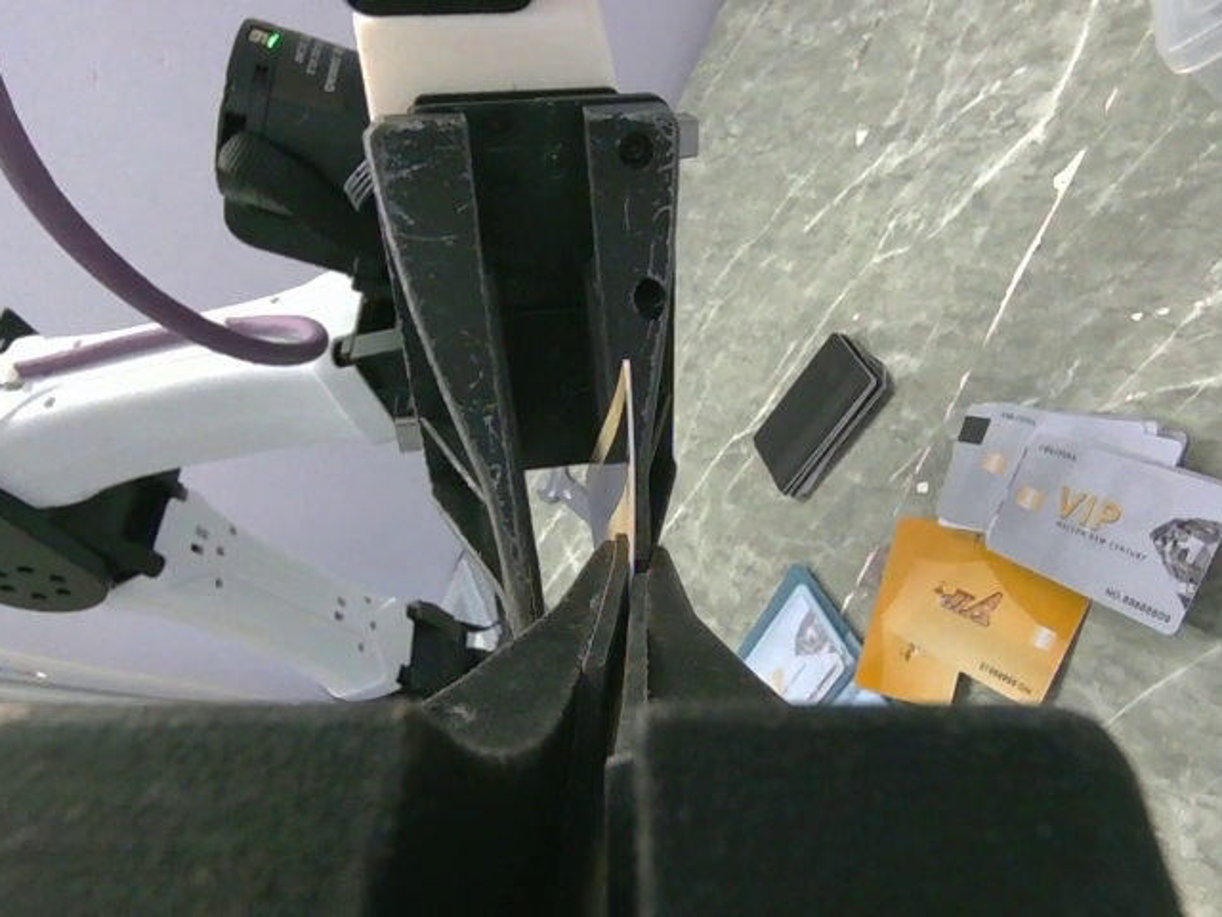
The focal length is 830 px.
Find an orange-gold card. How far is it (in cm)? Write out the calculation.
Pixel: (980, 610)
Opposite edges: (944, 664), (1001, 557)
Span in the image = sqrt((1001 - 944)^2 + (664 - 557)^2) = 121 px
True span ≈ 5.2 cm
Distance from the camera = focal length * true span / span in the image = 830 * 5.2 / 121 = 35.7 cm
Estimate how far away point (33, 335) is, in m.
0.384
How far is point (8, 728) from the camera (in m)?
0.033
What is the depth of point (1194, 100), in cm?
34.8
